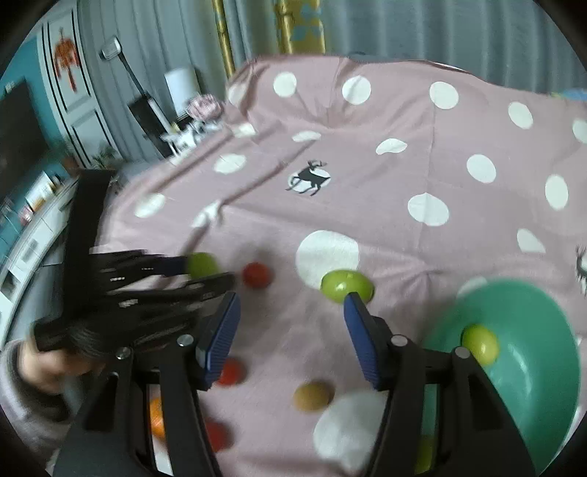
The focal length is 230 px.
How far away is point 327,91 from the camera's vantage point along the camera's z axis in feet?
1.456

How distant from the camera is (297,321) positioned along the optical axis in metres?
0.215

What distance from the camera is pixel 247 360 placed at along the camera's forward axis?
192 mm

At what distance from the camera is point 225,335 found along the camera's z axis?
8.7 cm

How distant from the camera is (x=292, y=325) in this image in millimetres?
213

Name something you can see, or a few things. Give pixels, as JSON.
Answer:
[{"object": "green bowl", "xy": [532, 352]}]

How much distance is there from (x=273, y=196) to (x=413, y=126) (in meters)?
0.338

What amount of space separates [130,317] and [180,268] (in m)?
0.103

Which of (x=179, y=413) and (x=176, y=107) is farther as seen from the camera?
(x=176, y=107)

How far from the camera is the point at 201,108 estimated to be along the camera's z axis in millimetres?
625

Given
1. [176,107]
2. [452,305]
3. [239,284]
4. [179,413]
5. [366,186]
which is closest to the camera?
[179,413]

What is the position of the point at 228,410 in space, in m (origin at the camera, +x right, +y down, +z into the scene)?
(-0.061, 0.157, 0.156)

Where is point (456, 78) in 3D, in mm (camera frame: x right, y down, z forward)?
(359, -360, 303)

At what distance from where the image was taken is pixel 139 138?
1.470 m

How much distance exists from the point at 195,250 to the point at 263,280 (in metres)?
0.109

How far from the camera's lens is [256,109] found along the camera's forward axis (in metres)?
0.544

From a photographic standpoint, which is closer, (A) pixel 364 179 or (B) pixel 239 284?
(B) pixel 239 284

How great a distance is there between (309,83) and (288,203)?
0.355m
